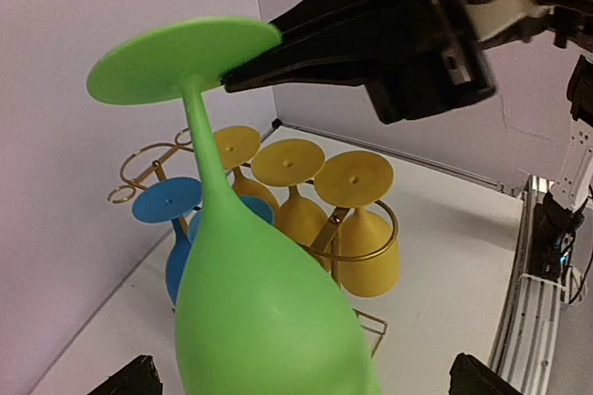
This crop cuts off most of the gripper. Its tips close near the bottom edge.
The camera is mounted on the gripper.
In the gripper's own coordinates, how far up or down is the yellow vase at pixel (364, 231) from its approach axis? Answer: Move 8.8 cm down.
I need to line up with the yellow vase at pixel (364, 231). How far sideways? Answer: Best guess: 5.9 cm right.
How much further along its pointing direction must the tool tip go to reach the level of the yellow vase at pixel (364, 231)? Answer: 24.7 cm or so.
